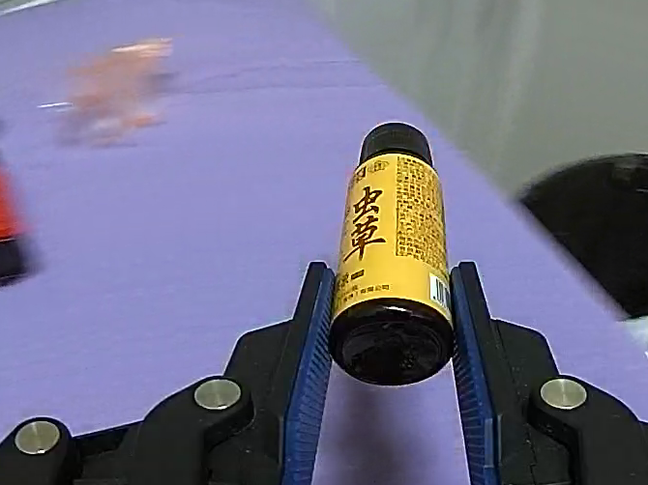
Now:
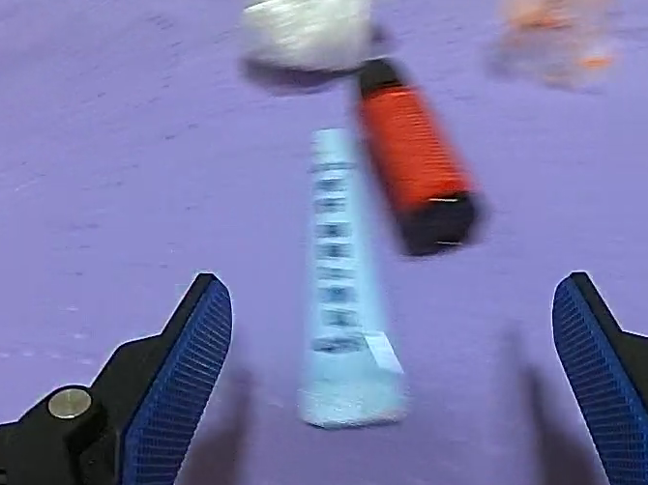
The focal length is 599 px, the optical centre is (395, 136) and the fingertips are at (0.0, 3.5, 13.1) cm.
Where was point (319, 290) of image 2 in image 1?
out of view
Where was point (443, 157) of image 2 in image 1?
[1, 215]
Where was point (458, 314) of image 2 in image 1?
[24, 323]
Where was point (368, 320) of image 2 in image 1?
out of view
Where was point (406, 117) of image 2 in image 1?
out of view
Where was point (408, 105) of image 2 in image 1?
out of view
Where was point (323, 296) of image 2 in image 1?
out of view
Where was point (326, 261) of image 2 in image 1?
out of view
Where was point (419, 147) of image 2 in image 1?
out of view
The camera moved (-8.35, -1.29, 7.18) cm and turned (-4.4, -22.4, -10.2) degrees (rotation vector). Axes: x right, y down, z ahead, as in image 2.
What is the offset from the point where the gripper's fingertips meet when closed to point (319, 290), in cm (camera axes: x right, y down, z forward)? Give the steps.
In image 1: out of view, so can't triangulate
Depth ≈ 15.2 cm
Right of the camera = (x - centre x) × depth / focal length = (319 - 395) × 15.2 / 599 = -1.9 cm
Down from the camera = (y - centre y) × depth / focal length = (290 - 136) × 15.2 / 599 = 3.9 cm
Offset = (right, down, depth) - fingertips = (-1.9, 3.9, 15.2) - (0.0, 3.5, 13.1) = (-1.9, 0.4, 2.1) cm
If I closed now, would that point be between the fingertips? no
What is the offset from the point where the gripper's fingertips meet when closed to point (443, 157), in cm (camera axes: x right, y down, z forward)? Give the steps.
In image 1: (1, 215)
Lens distortion: too large to triangulate
Depth ≈ 17.3 cm
Right of the camera = (x - centre x) × depth / focal length = (443 - 395) × 17.3 / 599 = 1.4 cm
Down from the camera = (y - centre y) × depth / focal length = (157 - 136) × 17.3 / 599 = 0.6 cm
Offset = (right, down, depth) - fingertips = (1.4, 0.6, 17.3) - (0.0, 3.5, 13.1) = (1.4, -2.9, 4.2) cm
If I closed now, would that point be between the fingertips? no
